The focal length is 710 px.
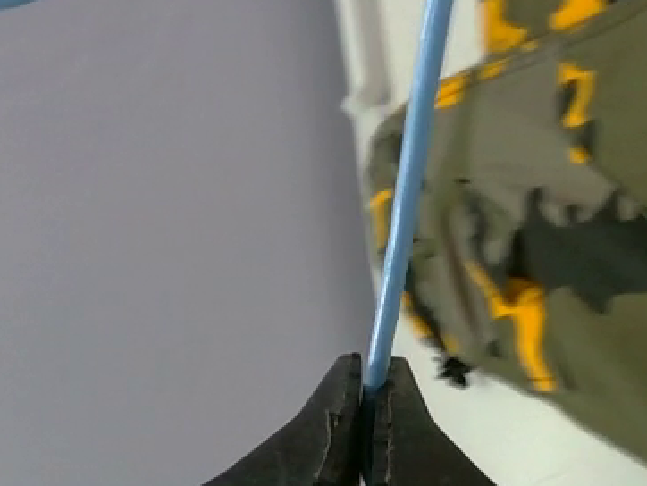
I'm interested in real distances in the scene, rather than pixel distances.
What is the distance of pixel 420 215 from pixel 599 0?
6.26 inches

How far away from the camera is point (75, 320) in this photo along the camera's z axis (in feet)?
1.91

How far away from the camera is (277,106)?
2.060 ft

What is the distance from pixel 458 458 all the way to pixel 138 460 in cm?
56.4

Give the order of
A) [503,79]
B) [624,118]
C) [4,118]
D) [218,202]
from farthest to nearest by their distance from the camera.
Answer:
[218,202] → [4,118] → [503,79] → [624,118]

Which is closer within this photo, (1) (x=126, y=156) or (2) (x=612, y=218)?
(2) (x=612, y=218)

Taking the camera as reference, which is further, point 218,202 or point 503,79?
point 218,202

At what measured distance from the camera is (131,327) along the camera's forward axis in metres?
0.59

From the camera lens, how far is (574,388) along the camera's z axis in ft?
1.09

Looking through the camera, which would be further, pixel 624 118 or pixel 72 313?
pixel 72 313

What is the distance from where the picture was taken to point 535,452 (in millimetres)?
427

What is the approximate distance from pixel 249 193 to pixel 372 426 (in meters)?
0.53

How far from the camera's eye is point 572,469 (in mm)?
393

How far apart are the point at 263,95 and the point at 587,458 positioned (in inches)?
15.84

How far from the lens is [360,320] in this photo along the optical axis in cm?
66.1

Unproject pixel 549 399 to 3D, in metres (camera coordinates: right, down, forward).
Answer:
(0.121, 0.084, 0.360)

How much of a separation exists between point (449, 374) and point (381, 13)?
10.71 inches

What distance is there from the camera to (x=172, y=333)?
60.6cm

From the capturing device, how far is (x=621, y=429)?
1.032 ft

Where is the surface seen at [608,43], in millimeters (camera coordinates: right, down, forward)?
(122, -86, 293)

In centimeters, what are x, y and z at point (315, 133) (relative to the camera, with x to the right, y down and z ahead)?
(-0.6, -9.8, 64.0)

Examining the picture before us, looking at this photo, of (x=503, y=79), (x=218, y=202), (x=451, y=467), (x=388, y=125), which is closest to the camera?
(x=451, y=467)

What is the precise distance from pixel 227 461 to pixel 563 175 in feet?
1.43
